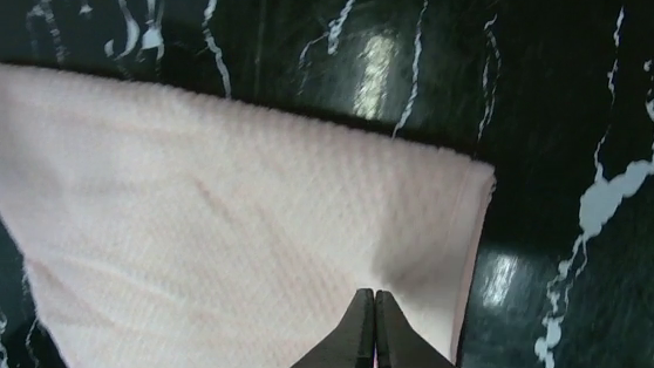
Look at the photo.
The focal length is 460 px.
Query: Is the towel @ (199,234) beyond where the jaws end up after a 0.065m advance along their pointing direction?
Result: No
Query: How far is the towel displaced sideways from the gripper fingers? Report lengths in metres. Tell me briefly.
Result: Roughly 0.075m left.
